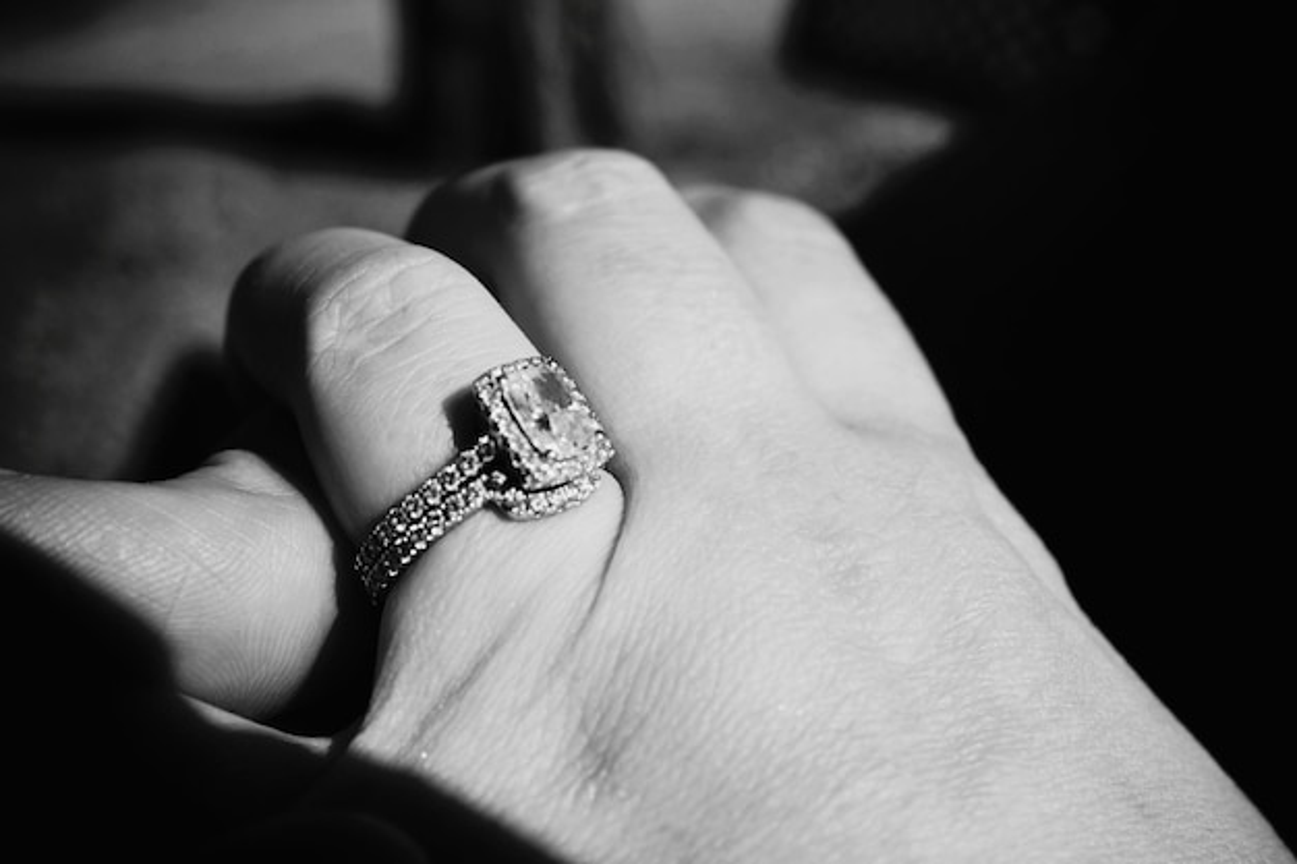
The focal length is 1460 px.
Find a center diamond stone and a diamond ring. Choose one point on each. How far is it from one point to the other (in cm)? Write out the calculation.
Center diamond stone: at (550, 413), depth ≈ 9.8 cm
Diamond ring: at (498, 467), depth ≈ 9.9 cm
Gap in the image plane ≈ 0.5 cm
Depth gap = 9.9 - 9.8 = 0.1 cm
Distance = √(gap in the image plane² + depth gap²) = √(0.5² + 0.1²) = 0.5 cm
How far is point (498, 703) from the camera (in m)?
0.094
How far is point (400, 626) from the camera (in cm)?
9.8
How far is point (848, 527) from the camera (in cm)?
10.0
